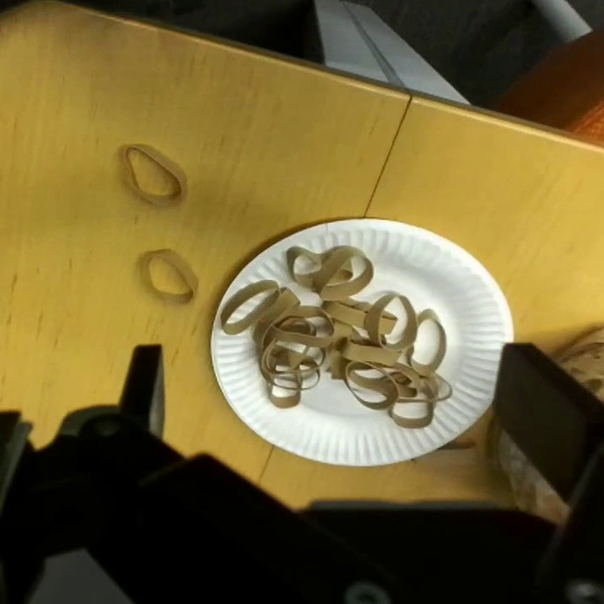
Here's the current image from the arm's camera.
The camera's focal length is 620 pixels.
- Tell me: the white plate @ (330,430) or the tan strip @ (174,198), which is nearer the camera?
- The tan strip is nearer.
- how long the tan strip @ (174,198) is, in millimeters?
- Around 55mm long.
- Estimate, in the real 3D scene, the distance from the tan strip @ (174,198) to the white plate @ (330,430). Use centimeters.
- It's about 24.5cm.
